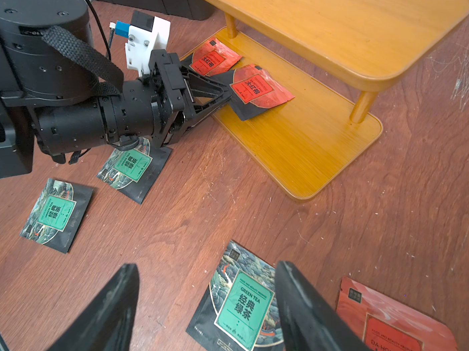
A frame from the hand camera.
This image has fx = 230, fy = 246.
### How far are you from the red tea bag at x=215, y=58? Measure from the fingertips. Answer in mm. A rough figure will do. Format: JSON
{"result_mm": 333}

